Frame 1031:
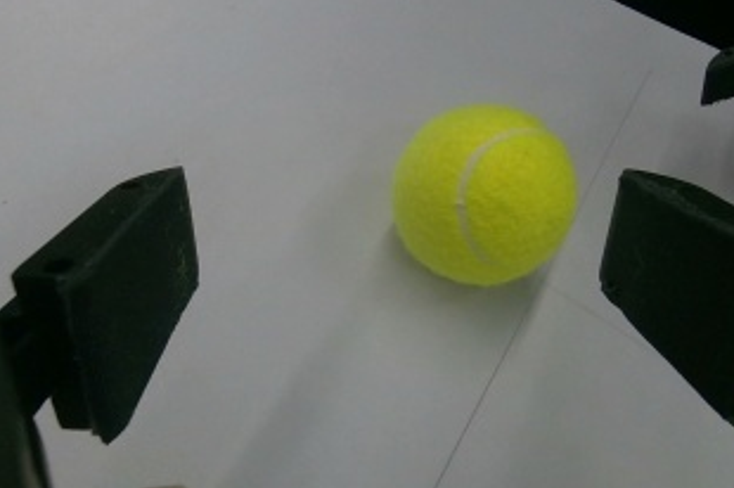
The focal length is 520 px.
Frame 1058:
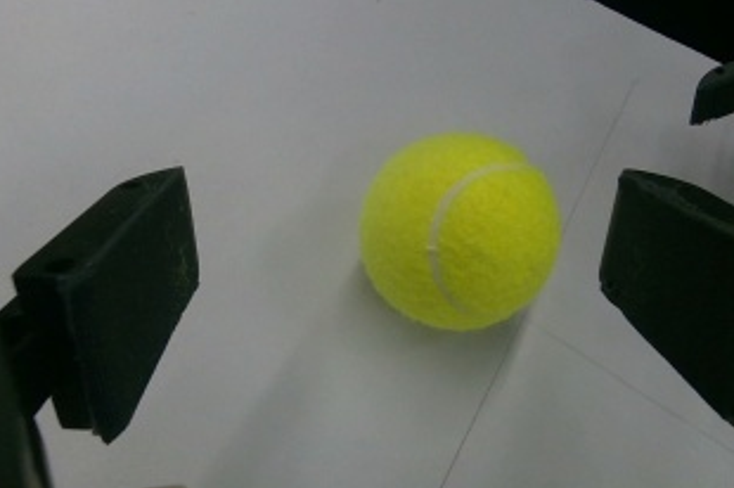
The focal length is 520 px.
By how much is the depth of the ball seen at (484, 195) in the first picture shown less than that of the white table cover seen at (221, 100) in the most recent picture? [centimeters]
7.0 centimetres.
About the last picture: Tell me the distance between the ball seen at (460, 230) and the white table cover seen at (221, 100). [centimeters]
Around 14.0 centimetres.
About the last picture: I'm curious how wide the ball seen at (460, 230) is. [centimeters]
Around 6.2 centimetres.
